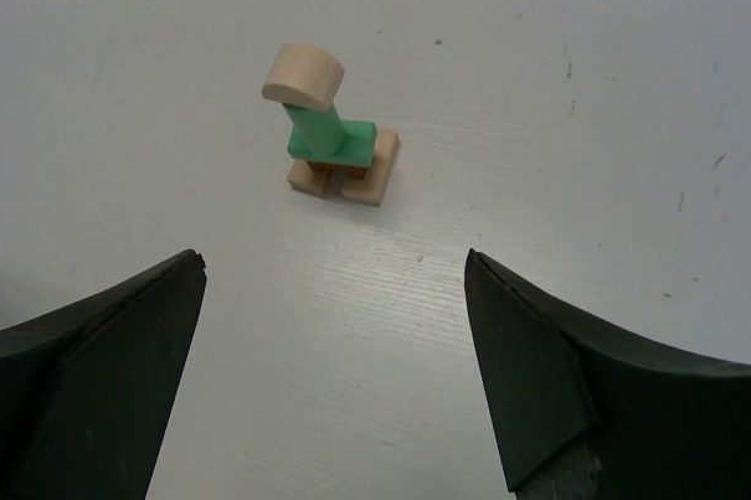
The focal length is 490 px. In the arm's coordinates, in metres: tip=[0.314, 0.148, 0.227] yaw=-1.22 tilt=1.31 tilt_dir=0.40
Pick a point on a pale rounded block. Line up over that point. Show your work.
Pale rounded block: pixel (305, 77)
Spot straight below the gripper: (403, 353)
Gap right in the picture ≈ -0.034 m
Gap up in the picture ≈ 0.131 m
Picture right, in the arm's axes = (cos(yaw), sin(yaw)) = (cos(-1.22), sin(-1.22)) = (0.344, -0.939)
Picture up, in the arm's axes = (-sin(yaw), cos(yaw)) = (0.939, 0.344)
Move = gap right · picture right + gap up · picture up = -0.034 · (0.344, -0.939) + 0.131 · (0.939, 0.344) = (0.111, 0.077) m
Goal = tip + move = (0.314, 0.148) + (0.111, 0.077) = (0.425, 0.225) m
Length of the move = √(0.111² + 0.077²) = 0.135 m
Lined up before moving (within 0.02 m)? 0.135 ≥ 0.02, so no
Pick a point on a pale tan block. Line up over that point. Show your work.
Pale tan block: pixel (366, 190)
Spot straight below the gripper: (403, 353)
Gap right in the picture ≈ -0.022 m
Gap up in the picture ≈ 0.120 m
Picture right, in the arm's axes = (cos(yaw), sin(yaw)) = (cos(-1.22), sin(-1.22)) = (0.344, -0.939)
Picture up, in the arm's axes = (-sin(yaw), cos(yaw)) = (0.939, 0.344)
Move = gap right · picture right + gap up · picture up = -0.022 · (0.344, -0.939) + 0.120 · (0.939, 0.344) = (0.105, 0.062) m
Goal = tip + move = (0.314, 0.148) + (0.105, 0.062) = (0.419, 0.210) m
Length of the move = √(0.105² + 0.062²) = 0.122 m
Lined up before moving (within 0.02 m)? 0.122 ≥ 0.02, so no
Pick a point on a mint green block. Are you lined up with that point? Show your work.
Mint green block: pixel (322, 130)
Spot straight below the gripper: (403, 353)
Gap right in the picture ≈ -0.037 m
Gap up in the picture ≈ 0.125 m
Picture right, in the arm's axes = (cos(yaw), sin(yaw)) = (cos(-1.22), sin(-1.22)) = (0.344, -0.939)
Picture up, in the arm's axes = (-sin(yaw), cos(yaw)) = (0.939, 0.344)
Move = gap right · picture right + gap up · picture up = -0.037 · (0.344, -0.939) + 0.125 · (0.939, 0.344) = (0.105, 0.078) m
Goal = tip + move = (0.314, 0.148) + (0.105, 0.078) = (0.419, 0.226) m
Length of the move = √(0.105² + 0.078²) = 0.131 m
Lined up (within 0.02 m)? 0.131 ≥ 0.02, so no
